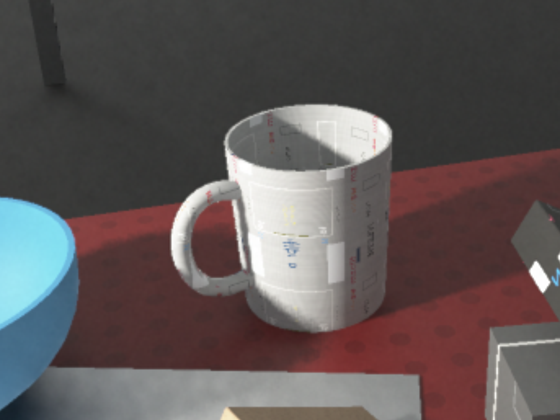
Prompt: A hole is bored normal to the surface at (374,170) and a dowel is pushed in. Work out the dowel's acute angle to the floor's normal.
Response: 88°

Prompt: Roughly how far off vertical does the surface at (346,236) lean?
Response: 2°

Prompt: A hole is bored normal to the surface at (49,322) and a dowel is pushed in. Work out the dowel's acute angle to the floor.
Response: 6°

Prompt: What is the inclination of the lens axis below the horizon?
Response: 28°

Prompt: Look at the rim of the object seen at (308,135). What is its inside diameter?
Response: 8 cm

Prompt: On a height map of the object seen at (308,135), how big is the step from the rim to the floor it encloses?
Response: 9 cm

